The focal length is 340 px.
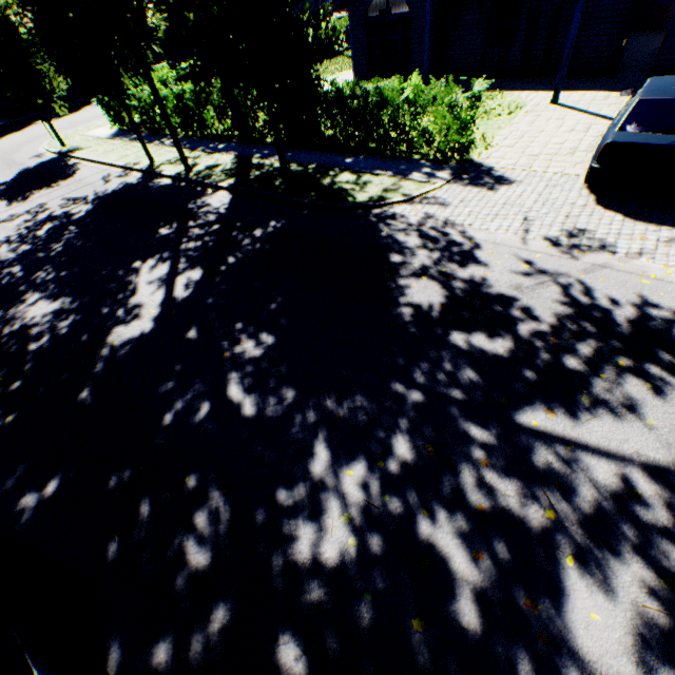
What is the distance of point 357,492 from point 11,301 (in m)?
8.57

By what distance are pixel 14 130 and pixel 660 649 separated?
35.3m

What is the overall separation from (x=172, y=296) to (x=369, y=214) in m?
4.69

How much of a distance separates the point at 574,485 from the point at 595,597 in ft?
3.06

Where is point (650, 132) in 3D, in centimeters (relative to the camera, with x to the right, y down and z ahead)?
(567, -372, 612)

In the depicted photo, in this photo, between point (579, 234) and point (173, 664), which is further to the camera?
point (579, 234)

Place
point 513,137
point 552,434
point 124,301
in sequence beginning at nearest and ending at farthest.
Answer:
point 552,434 → point 124,301 → point 513,137

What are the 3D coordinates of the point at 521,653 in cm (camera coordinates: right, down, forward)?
(145, 248, 265)

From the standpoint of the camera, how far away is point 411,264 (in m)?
6.35

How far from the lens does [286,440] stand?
419 centimetres

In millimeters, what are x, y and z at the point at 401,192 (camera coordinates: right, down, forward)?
(1570, -3568, 8305)

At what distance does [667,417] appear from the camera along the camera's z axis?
3.77 metres

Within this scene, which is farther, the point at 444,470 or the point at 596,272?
the point at 596,272

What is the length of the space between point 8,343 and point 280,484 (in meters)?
6.23

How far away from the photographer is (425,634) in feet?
9.20

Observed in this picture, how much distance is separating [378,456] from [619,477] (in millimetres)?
2435

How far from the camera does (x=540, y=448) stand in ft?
12.2

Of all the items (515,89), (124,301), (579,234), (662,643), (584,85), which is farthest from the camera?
(515,89)

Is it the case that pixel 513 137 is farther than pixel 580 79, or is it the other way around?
pixel 580 79

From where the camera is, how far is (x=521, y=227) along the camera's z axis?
6684 millimetres

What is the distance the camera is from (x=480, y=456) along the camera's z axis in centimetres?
374

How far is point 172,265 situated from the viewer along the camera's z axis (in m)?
7.54

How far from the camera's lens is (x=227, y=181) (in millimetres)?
10398
